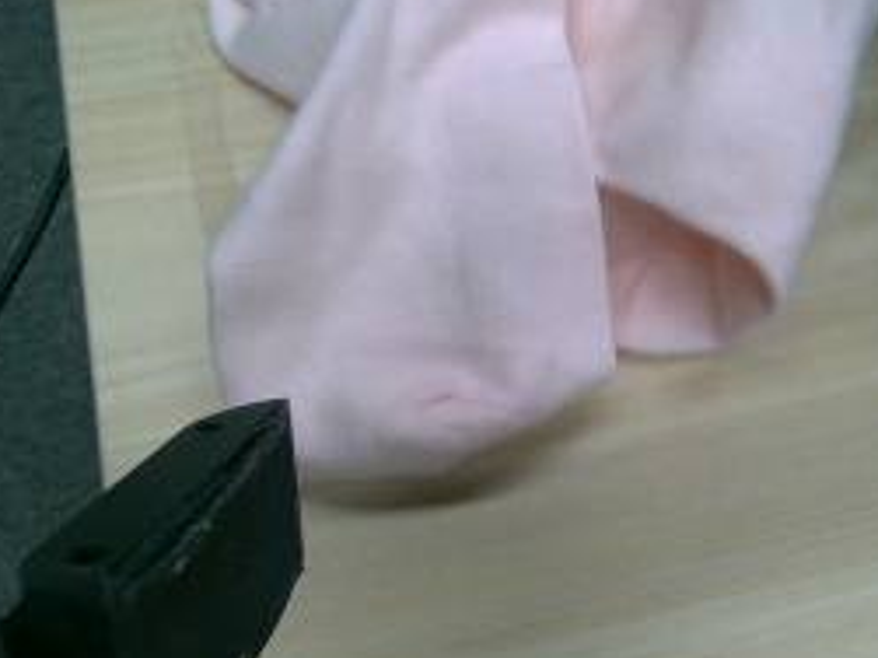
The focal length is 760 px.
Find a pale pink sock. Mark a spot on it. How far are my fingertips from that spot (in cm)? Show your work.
Where the fingertips would meet: pixel (613, 449), depth ≈ 11.4 cm
Pale pink sock: pixel (407, 260), depth ≈ 14.8 cm
Forward = object depth - fingertip depth = 14.8 - 11.4 = 3.4 cm
Right of the fingertips ≈ -3.7 cm
Down from the fingertips ≈ -3.4 cm
Total distance = sqrt(forward^2 + right^2 + down^2) = sqrt(3.4^2 + (-3.7)^2 + (-3.4)^2) = 6.1 cm
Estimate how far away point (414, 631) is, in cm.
15.6
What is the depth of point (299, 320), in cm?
14.6
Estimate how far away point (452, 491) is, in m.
0.163
